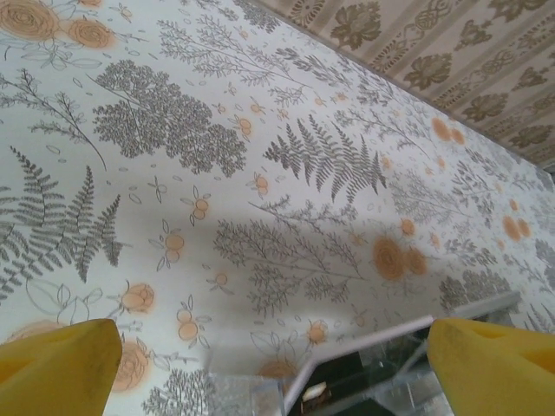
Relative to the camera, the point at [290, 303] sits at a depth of 27.0 cm.
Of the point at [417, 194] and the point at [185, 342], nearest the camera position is the point at [185, 342].
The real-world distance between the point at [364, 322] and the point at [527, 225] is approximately 40.2 cm.
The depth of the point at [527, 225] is 53.2 cm.
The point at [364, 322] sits 29.9 cm from the camera.
